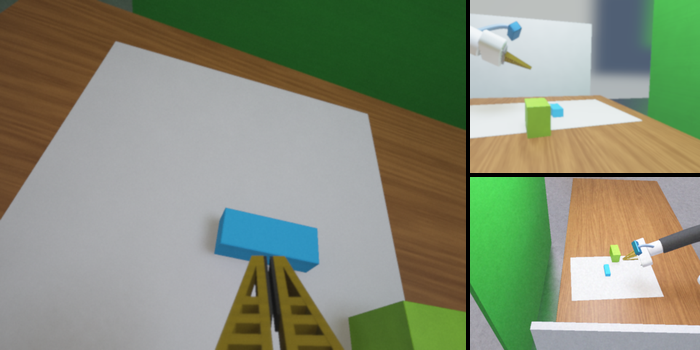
How far is the spot at 398,155 from the spot at 325,44?
[1] 37.4cm [2] 18.5cm
[1] 37.4cm
How far is the block @ 266,239 from the spot at 71,257?
[1] 22.6cm [2] 12.9cm
[2] 12.9cm
How far is the spot at 74,22 from the spot at 223,234?
[1] 28.9cm [2] 14.6cm
[1] 28.9cm
How far is the spot at 330,80 from the spot at 201,112?
[1] 80.5cm [2] 135.4cm [3] 47.9cm [4] 227.8cm
[3] 47.9cm
Where along the depth axis is the spot at 71,257, counting from the camera?
[1] 33.0cm [2] 19.4cm
[2] 19.4cm
